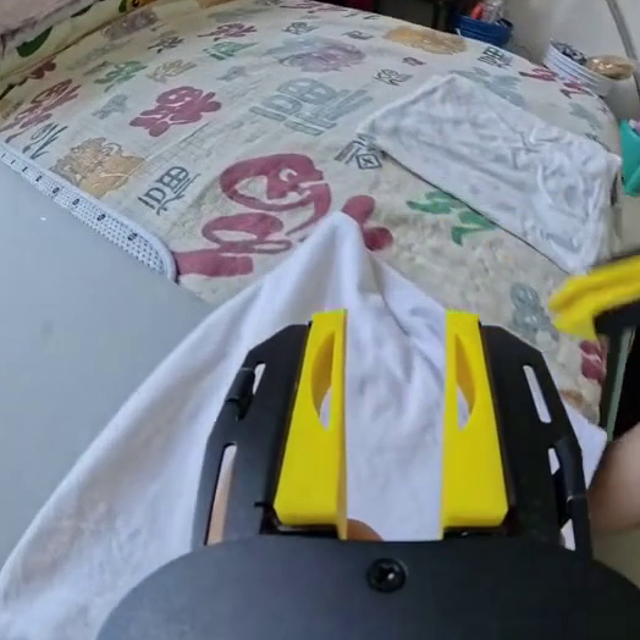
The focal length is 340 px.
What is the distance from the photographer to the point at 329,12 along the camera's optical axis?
75.1 cm

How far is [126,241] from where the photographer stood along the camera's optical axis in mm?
362

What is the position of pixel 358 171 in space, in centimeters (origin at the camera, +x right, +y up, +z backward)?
(4.5, 19.4, -42.2)

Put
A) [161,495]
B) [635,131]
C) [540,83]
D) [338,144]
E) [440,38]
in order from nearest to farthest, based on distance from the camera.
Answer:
1. [161,495]
2. [338,144]
3. [540,83]
4. [440,38]
5. [635,131]

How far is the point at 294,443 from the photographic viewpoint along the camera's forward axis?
7.8cm

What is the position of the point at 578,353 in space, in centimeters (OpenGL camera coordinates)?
(29.0, -4.2, -31.5)

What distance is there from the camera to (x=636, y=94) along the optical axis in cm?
100.8

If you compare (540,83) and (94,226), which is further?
(540,83)

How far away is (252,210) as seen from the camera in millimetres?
397

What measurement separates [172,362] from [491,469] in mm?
274

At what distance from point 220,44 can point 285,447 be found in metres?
0.880

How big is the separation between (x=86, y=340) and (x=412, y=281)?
33.9 centimetres

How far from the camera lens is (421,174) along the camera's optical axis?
1.355ft

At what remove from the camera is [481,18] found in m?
1.137

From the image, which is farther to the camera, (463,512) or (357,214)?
(357,214)

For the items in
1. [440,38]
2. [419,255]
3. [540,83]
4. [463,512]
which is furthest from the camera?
[440,38]

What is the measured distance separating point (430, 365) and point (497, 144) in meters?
0.380

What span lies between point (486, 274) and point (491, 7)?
171.9cm

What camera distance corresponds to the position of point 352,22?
2.340ft

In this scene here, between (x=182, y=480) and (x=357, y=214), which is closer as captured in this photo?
(x=182, y=480)

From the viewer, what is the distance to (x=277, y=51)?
601 mm

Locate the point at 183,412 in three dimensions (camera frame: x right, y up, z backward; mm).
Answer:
(-112, -74, -268)

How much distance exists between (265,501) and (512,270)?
38.8 cm
